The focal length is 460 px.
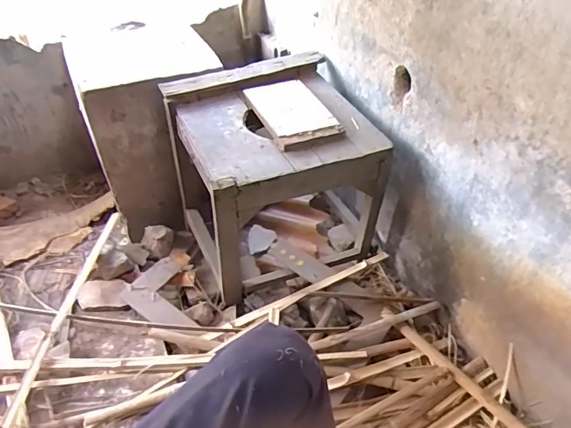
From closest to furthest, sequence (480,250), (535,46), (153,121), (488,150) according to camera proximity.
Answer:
(535,46), (488,150), (480,250), (153,121)

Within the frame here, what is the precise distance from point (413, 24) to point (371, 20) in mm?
151

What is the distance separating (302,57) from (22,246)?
0.98m

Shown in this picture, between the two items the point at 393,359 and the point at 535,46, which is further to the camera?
the point at 393,359

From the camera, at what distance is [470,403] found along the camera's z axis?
1.00 metres

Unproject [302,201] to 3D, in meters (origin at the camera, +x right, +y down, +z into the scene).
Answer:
(0.056, -0.040, 1.445)

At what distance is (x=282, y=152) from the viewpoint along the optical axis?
1.03m

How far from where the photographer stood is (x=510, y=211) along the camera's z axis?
862 mm

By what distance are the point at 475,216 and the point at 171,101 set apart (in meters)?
0.77

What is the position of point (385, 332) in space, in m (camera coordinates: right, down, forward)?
(0.248, 0.293, 1.124)

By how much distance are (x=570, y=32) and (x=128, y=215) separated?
3.985 feet

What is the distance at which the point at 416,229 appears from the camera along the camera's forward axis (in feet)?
3.79

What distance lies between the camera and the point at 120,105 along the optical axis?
1.18m

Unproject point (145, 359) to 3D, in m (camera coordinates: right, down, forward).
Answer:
(-0.309, 0.324, 1.032)

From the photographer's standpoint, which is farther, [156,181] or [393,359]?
[156,181]

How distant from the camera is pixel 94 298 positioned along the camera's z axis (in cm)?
122.1

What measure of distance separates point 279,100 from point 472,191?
51.2 centimetres

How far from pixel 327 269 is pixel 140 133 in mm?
625

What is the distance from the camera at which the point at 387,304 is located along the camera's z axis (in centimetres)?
118.0

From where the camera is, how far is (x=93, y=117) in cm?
122.5

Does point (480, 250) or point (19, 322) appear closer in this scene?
point (480, 250)

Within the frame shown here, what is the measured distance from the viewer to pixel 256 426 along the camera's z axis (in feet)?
1.53

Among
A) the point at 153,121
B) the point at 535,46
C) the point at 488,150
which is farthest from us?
the point at 153,121
